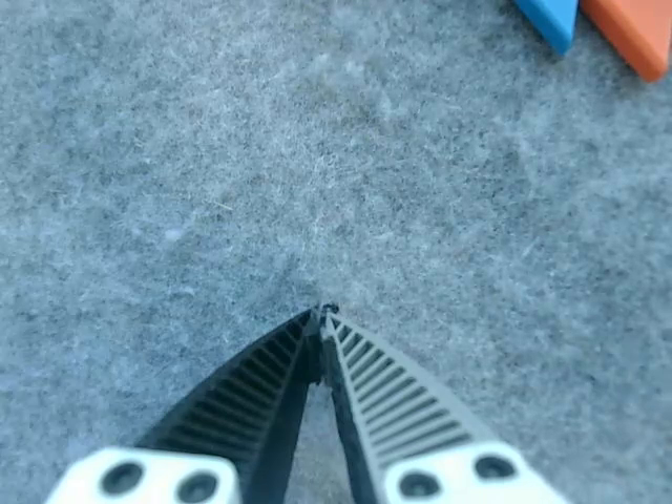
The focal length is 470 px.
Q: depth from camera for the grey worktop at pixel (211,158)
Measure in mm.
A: 137 millimetres
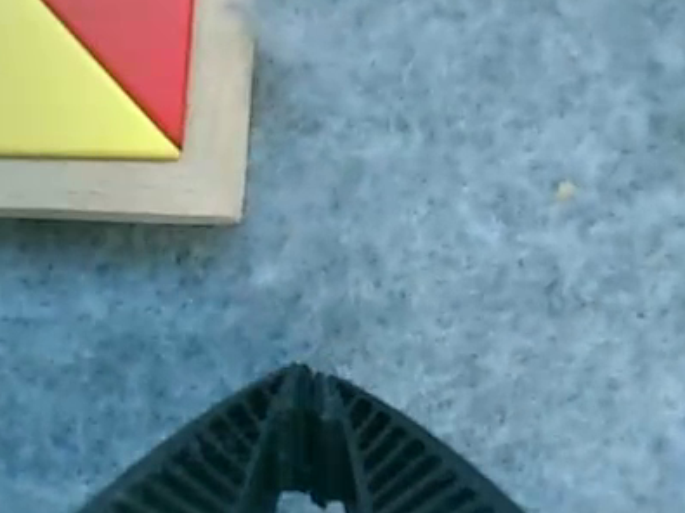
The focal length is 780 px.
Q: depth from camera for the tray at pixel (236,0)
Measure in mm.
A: 139 millimetres
